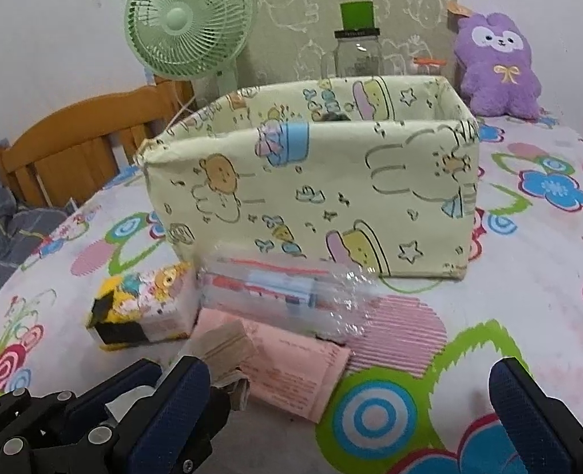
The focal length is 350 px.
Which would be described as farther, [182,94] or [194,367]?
[182,94]

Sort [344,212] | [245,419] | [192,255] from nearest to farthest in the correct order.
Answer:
[245,419] → [344,212] → [192,255]

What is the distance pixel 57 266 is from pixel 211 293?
239 millimetres

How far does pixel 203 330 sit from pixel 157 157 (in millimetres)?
102

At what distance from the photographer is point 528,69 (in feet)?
1.41

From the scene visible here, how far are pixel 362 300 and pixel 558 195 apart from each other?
222 millimetres

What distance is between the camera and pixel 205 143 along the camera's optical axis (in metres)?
0.18

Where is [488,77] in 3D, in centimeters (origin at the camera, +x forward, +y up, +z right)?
(44.4, 25.6, 29.3)

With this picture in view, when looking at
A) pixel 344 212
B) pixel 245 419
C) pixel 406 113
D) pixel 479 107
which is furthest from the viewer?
pixel 479 107

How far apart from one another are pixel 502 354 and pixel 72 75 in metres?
1.07

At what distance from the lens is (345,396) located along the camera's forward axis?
151 mm

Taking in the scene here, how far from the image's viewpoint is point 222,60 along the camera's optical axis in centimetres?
49.6

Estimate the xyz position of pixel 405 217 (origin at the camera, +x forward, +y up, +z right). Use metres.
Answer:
(0.180, 0.011, 0.060)

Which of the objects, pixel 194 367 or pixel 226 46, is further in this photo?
pixel 226 46

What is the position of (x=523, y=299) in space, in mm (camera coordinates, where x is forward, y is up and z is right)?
(171, -35, 134)

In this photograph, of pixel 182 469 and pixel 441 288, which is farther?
pixel 441 288

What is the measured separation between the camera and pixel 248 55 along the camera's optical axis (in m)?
0.67

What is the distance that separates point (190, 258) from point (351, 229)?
4.58 inches

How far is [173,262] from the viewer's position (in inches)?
10.92

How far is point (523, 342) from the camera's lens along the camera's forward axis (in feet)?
0.49

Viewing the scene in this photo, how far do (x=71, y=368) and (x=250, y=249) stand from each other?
0.15 meters

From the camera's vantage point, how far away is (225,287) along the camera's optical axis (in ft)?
0.67

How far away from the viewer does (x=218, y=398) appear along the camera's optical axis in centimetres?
12.3
